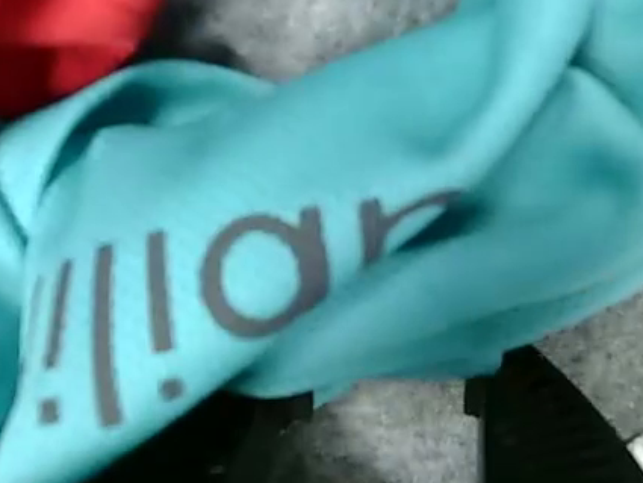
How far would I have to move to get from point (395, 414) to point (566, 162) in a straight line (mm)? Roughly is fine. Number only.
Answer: 56
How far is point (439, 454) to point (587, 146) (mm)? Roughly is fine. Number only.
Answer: 65
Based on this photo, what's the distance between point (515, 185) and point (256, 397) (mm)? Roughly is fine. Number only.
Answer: 51
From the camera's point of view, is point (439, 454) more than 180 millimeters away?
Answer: no
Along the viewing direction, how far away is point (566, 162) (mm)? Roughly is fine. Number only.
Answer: 97
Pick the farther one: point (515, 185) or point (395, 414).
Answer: point (395, 414)
